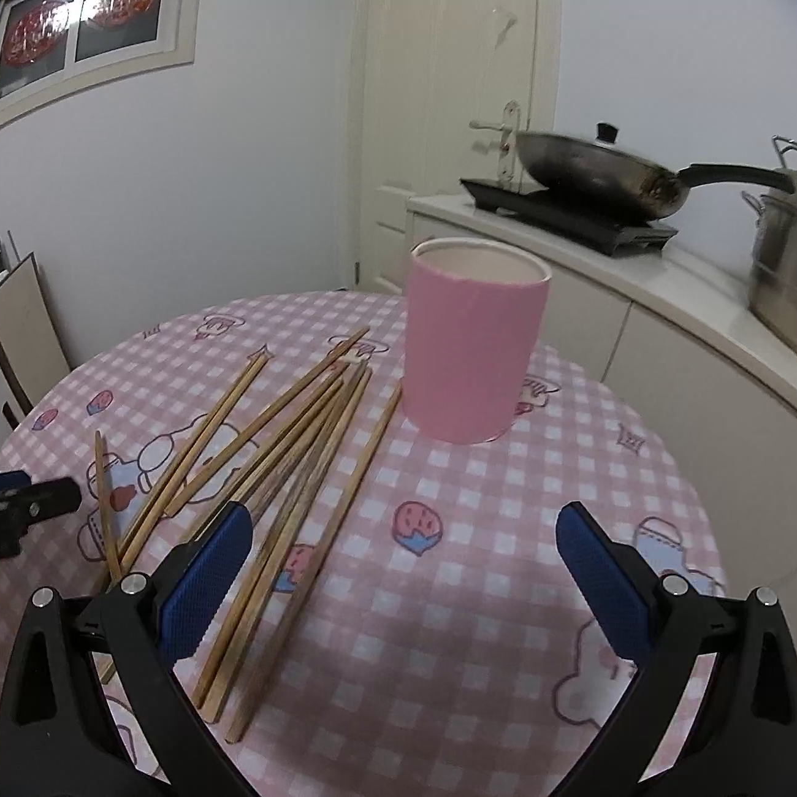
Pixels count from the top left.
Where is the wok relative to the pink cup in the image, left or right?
right

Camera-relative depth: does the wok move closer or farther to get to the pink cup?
closer

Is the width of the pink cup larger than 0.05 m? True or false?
true

